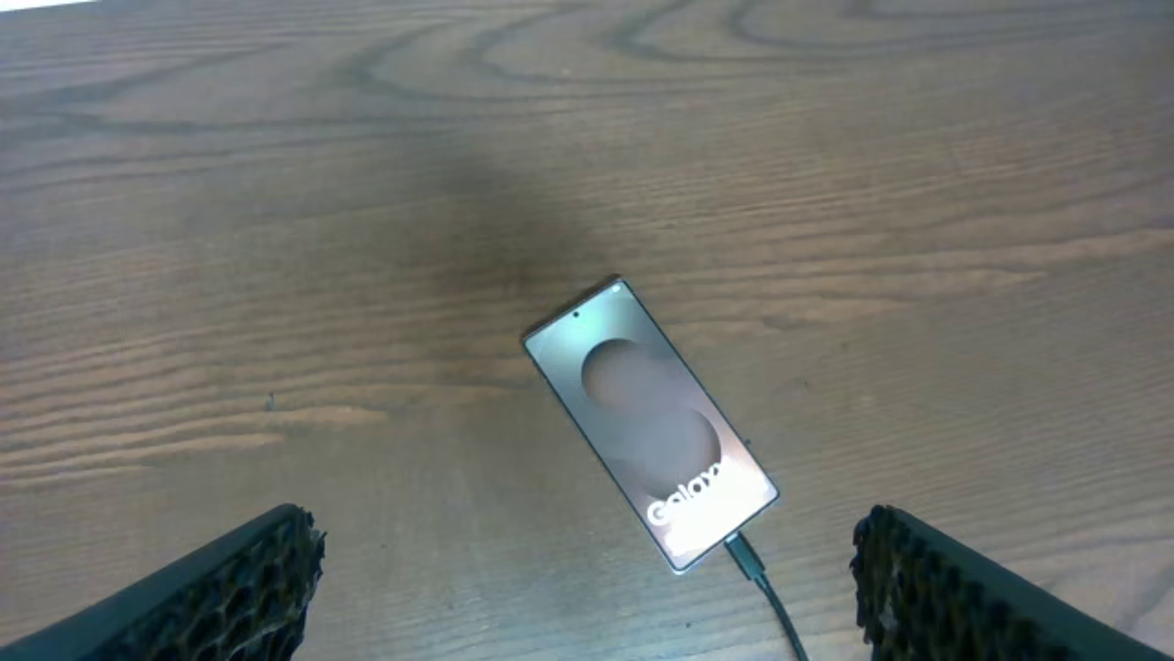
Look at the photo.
Prompt: Is the breadth of the phone at pixel (694, 485) smaller than 0.1 m? Yes or no?
Response: Yes.

Prompt: If you measured the phone at pixel (694, 485) with a tape, what would you get along its longest side?
Response: 0.163 m.

Prompt: Find the distance between the phone at pixel (694, 485) and the camera.
Response: 0.343 m.

